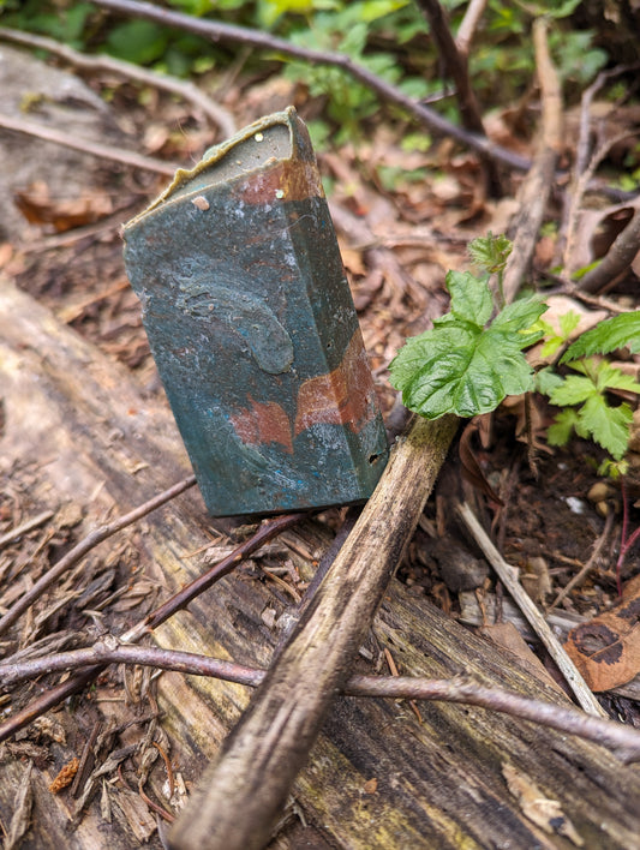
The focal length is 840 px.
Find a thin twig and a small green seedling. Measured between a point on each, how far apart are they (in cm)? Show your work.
Thin twig: pixel (532, 614), depth ≈ 18.8 cm
Small green seedling: pixel (471, 346), depth ≈ 18.2 cm
Offset in the image plane ≈ 6.1 cm
Depth offset = 18.8 − 18.2 = 0.6 cm
Straight-line distance = √(offset in the image plane² + depth offset²) = √(6.1² + 0.6²) = 6.1 cm
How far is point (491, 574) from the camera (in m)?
0.20
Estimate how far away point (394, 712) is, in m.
0.16
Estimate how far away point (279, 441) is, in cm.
18.3
